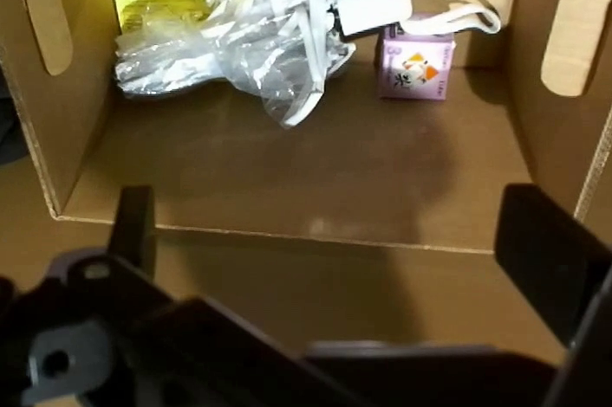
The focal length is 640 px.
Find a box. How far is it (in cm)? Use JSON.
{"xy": [387, 174], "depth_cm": 54.4}
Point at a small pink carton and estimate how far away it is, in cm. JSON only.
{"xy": [413, 72], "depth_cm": 59.9}
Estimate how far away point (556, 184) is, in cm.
46.7
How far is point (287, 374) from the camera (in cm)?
8.3
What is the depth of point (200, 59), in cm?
59.8
